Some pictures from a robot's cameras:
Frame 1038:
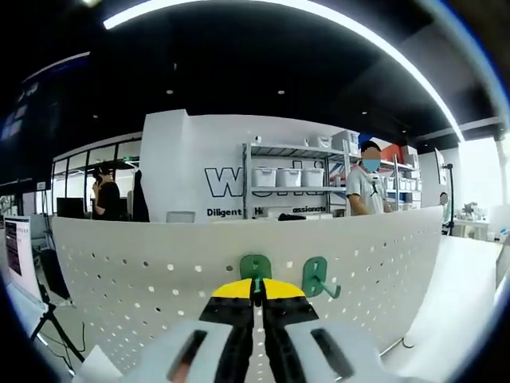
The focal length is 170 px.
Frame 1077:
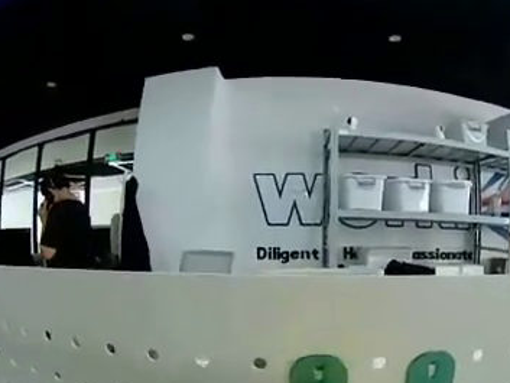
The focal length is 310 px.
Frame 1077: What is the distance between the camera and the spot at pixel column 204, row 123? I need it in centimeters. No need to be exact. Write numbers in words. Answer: two hundred sixty-seven centimetres
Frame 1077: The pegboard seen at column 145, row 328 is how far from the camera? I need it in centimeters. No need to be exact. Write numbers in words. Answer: twelve centimetres
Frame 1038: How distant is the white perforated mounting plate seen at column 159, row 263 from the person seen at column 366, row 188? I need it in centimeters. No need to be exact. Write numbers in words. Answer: one hundred sixty-four centimetres
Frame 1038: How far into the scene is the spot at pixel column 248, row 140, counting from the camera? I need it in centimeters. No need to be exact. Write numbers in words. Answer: two hundred sixty-eight centimetres
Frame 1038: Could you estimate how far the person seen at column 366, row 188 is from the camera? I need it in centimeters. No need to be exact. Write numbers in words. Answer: one hundred thirty-two centimetres
